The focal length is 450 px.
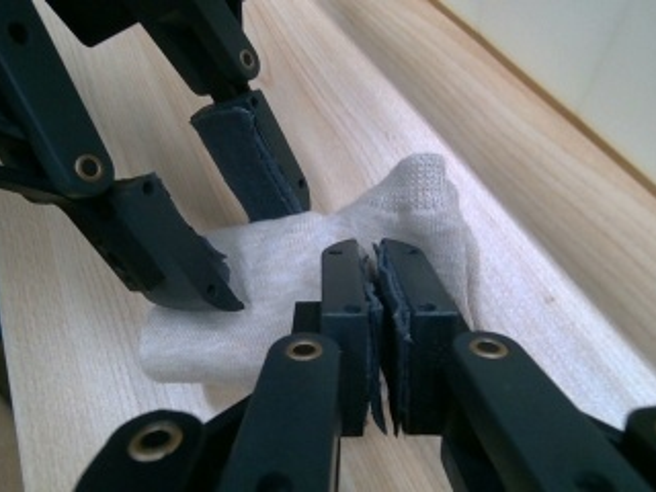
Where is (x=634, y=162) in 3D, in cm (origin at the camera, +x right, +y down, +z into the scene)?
(10.3, -2.8, 14.8)

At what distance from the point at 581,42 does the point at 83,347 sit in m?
0.188

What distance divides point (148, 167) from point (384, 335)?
140 millimetres

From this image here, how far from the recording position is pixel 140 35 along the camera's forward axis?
0.219 meters

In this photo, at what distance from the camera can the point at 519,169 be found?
15.9 cm

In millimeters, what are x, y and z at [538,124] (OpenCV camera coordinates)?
(80, -46, 168)

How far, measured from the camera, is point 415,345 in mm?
65

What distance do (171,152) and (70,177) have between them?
4.19 inches

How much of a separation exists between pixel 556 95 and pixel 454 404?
146 mm

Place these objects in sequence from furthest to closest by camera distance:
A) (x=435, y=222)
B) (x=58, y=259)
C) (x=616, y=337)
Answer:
(x=58, y=259) → (x=616, y=337) → (x=435, y=222)

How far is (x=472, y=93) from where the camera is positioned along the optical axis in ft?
0.587

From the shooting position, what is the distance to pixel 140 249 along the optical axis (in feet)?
0.309

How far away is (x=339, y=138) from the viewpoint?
0.174 meters

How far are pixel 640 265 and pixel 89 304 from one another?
0.179 metres

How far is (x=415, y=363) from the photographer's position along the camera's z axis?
0.214ft

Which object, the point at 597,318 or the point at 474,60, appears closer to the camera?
the point at 597,318

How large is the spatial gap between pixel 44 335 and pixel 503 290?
0.489 ft

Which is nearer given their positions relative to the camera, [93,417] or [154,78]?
[93,417]

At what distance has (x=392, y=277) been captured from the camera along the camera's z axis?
0.254 feet

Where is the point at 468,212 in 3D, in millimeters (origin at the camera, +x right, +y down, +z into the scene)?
(48, -12, 153)

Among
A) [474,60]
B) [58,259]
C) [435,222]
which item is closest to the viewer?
[435,222]

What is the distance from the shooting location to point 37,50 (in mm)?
75

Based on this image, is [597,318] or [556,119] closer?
[597,318]
